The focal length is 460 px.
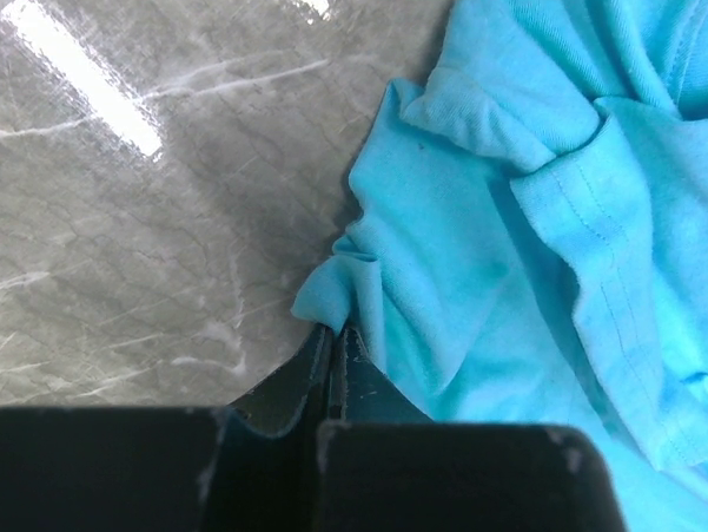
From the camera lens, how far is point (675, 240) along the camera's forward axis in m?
0.15

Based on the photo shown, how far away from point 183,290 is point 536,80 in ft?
0.40

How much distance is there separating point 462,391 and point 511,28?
0.12m

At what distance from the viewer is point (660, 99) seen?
0.13 meters

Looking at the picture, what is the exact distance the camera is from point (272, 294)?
0.494ft

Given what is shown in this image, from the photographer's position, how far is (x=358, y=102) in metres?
0.13

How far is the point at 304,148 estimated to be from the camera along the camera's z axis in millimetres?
133

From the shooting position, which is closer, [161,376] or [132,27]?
[132,27]

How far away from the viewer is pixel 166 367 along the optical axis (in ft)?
0.50

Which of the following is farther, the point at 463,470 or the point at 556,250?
the point at 556,250

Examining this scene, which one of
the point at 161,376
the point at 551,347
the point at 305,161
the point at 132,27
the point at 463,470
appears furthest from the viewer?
the point at 551,347

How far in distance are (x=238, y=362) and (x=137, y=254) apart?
5.0cm

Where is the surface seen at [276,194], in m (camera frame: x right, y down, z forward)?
(-0.023, -0.021, 0.137)

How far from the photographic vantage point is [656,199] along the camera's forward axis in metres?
0.15

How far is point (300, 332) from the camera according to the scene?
0.522ft

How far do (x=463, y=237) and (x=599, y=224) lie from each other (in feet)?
0.13

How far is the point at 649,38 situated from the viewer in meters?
0.13

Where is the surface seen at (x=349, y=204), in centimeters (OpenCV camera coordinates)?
(-0.1, -1.9, 14.3)

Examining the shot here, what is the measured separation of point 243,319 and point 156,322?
27 millimetres

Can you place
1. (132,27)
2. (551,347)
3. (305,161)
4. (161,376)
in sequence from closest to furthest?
(132,27) → (305,161) → (161,376) → (551,347)

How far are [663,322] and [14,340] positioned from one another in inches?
8.71

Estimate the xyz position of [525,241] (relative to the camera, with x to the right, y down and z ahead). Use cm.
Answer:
(5.7, -0.8, 15.2)

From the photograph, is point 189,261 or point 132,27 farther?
point 189,261
